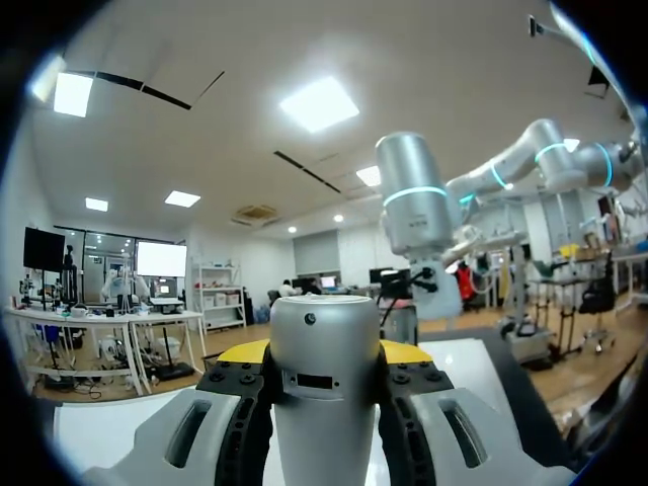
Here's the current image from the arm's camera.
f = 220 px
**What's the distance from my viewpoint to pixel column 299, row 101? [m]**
1.605 m

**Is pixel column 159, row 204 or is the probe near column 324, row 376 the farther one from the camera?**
Pixel column 159, row 204

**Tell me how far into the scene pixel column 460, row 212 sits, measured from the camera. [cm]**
34.4 cm

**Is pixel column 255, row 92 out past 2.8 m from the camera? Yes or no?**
No

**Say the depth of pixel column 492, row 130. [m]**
1.886 m

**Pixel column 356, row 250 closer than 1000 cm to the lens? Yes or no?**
Yes

